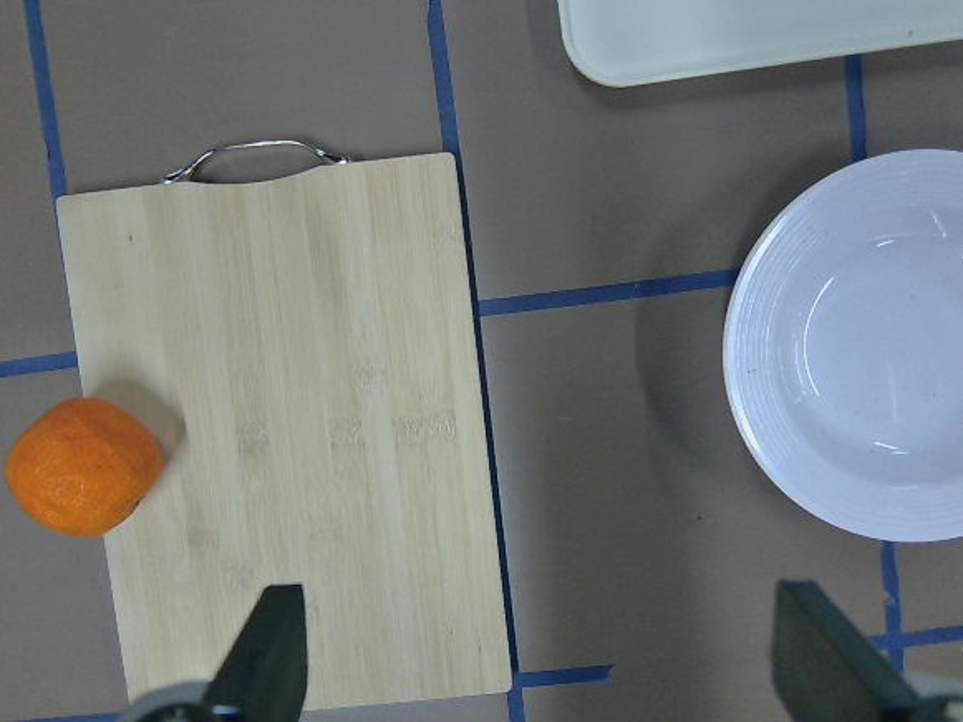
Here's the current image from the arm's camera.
Scanning the photo from its left edge to its right, does the centre come after or before the orange located at (85, 466)?
Answer:
After
Would cropping away the right half of the photo leave the plate located at (877, 343) in it?
Answer:
No
If the image were mirrored left to right before planning, on which side, right or left, would the orange located at (85, 466) appear?
Answer:
Right
